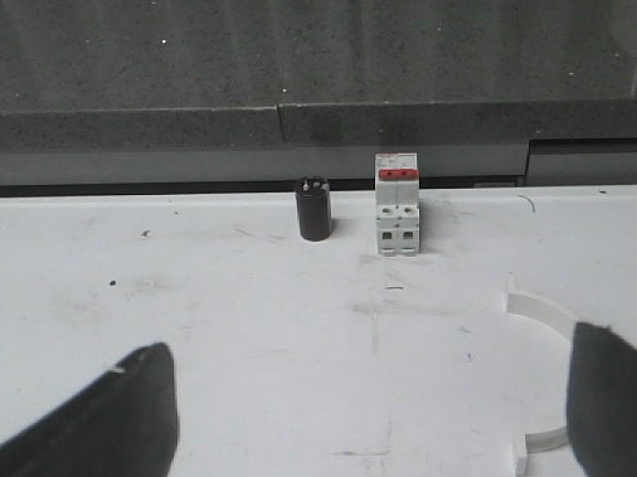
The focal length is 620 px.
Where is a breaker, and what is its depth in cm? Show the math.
Pixel: (395, 171)
Edges: (396, 153), (398, 253)
Apparent size = sqrt((398 - 396)^2 + (253 - 153)^2) = 100 px
Actual size ≈ 8.4 cm
Depth = focal length * actual size / apparent size = 620 * 8.4 / 100 = 52.1 cm
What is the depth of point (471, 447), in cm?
38.5
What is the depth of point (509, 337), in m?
0.45
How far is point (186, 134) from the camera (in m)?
0.56
